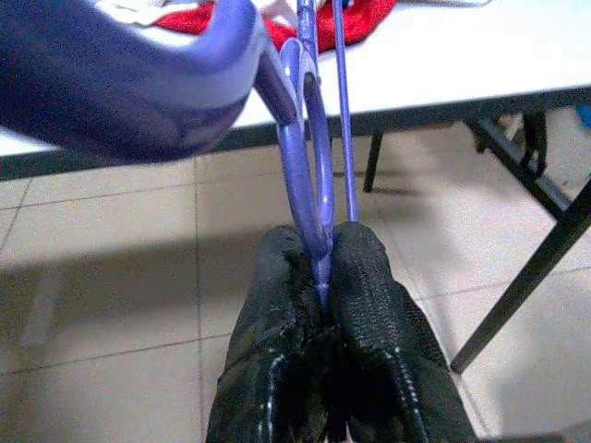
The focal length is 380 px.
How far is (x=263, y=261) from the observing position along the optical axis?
7.5cm

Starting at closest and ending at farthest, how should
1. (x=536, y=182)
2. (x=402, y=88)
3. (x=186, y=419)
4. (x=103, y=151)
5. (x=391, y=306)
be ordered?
(x=103, y=151), (x=391, y=306), (x=402, y=88), (x=536, y=182), (x=186, y=419)

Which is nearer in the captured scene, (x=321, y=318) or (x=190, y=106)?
(x=190, y=106)

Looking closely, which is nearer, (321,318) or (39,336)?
(321,318)

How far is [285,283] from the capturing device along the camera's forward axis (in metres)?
0.066

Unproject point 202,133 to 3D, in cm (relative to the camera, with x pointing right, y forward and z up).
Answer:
(-1.1, 4.6, 1.0)

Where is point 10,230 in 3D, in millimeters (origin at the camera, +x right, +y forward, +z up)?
(-831, 1083, -39)

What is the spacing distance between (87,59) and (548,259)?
0.623 metres

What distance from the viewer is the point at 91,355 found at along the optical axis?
84.7cm

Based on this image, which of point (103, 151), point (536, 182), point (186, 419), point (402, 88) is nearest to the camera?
point (103, 151)

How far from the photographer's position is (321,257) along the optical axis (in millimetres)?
75

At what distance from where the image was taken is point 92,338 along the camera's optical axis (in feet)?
2.857

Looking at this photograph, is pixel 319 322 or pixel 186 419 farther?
pixel 186 419

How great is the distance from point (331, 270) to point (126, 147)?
46mm

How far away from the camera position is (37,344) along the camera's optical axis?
0.859 metres

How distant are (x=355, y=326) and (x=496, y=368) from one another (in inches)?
37.58

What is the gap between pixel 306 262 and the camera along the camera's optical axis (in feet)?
0.241

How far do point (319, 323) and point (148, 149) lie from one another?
42 millimetres

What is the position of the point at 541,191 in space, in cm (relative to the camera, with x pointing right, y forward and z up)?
(32.6, 49.1, 3.4)

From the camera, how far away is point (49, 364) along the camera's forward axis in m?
0.835

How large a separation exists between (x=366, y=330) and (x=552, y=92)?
0.868 ft

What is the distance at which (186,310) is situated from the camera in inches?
36.11

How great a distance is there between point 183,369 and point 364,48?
78.4 cm
